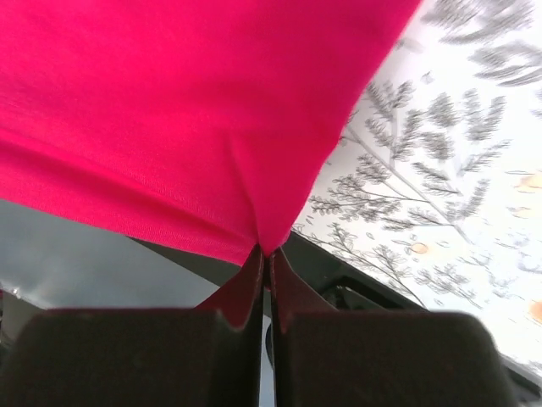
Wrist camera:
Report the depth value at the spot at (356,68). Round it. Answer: The camera is separated from the spot at (356,68) by 12 cm.
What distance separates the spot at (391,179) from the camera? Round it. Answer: The range from the camera to the spot at (391,179) is 17 cm.
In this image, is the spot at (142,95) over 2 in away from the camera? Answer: Yes
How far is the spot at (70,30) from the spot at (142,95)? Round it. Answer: The distance of the spot at (70,30) from the spot at (142,95) is about 4 cm.
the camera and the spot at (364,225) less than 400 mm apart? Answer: Yes
